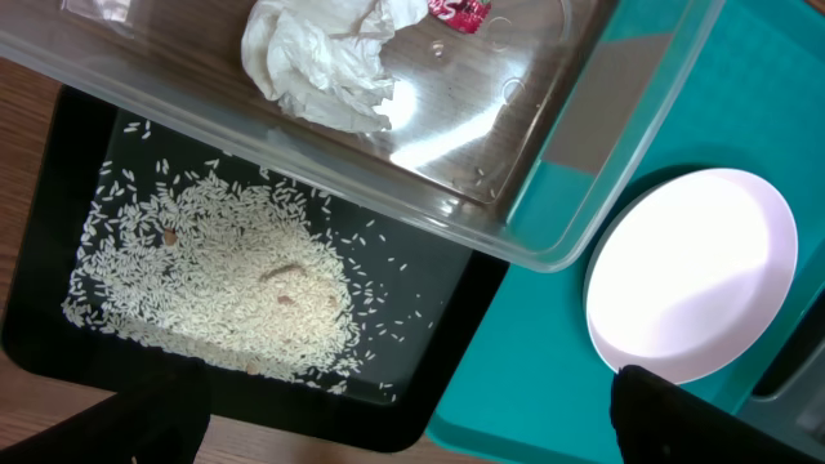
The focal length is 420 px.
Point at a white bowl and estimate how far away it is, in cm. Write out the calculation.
Position in the image: (689, 279)
Endpoints: (588, 327), (795, 224)
Span in pixels = sqrt((795 - 588)^2 + (327 - 224)^2) = 231 px
Real span ≈ 18.6 cm
Distance = focal length * real span / span in pixels = 420 * 18.6 / 231 = 33.8 cm
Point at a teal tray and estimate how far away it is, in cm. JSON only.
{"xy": [525, 401], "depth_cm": 36.5}
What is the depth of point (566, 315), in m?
0.347
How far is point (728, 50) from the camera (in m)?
0.306
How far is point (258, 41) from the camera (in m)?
0.204
